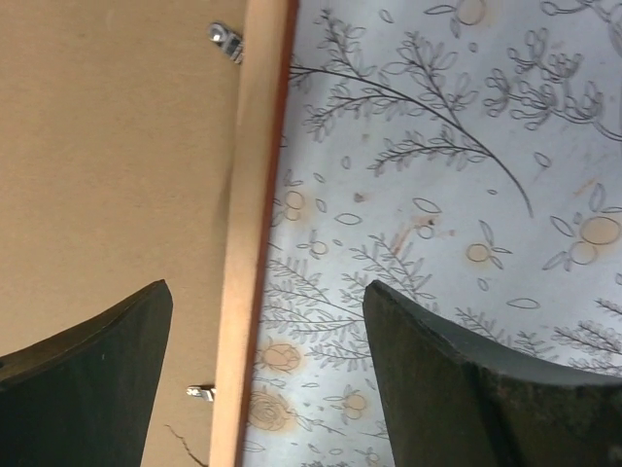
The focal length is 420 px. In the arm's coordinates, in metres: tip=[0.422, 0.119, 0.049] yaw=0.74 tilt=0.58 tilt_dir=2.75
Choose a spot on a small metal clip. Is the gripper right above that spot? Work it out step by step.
Small metal clip: at (225, 38)
Where the gripper would land: (293, 244)
Gap right in the picture: about -0.027 m
Gap up in the picture: about 0.086 m
Picture right, in the arm's axes = (cos(yaw), sin(yaw)) = (cos(0.74), sin(0.74)) = (0.738, 0.674)
Picture up, in the arm's axes = (-sin(yaw), cos(yaw)) = (-0.674, 0.738)
Move = gap right * picture right + gap up * picture up = -0.027 * (0.738, 0.674) + 0.086 * (-0.674, 0.738) = (-0.078, 0.045) m
New position = tip + move = (0.422, 0.119) + (-0.078, 0.045) = (0.344, 0.164) m
Distance to move = sqrt((-0.078)^2 + 0.045^2) = 0.090 m
Lined up (within 0.02 m)? 0.090 >= 0.02, so no
